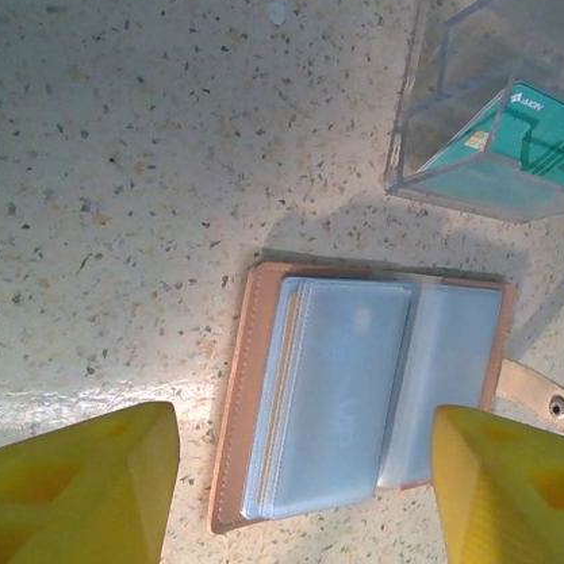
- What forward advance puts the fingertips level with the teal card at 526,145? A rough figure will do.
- Still 14 cm.
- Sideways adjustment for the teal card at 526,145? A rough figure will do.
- About 9 cm to the right.
